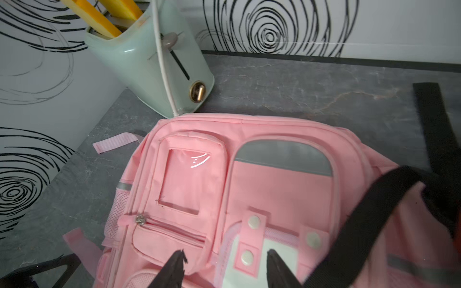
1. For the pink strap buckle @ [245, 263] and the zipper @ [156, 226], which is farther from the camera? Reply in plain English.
From the camera's viewpoint, the farther of the pink strap buckle @ [245, 263] and the zipper @ [156, 226] is the zipper.
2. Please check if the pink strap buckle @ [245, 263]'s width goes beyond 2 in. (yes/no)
no
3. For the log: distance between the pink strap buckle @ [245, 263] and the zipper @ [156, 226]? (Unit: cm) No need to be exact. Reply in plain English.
Taking depth into account, the pink strap buckle @ [245, 263] and the zipper @ [156, 226] are 12 cm apart.
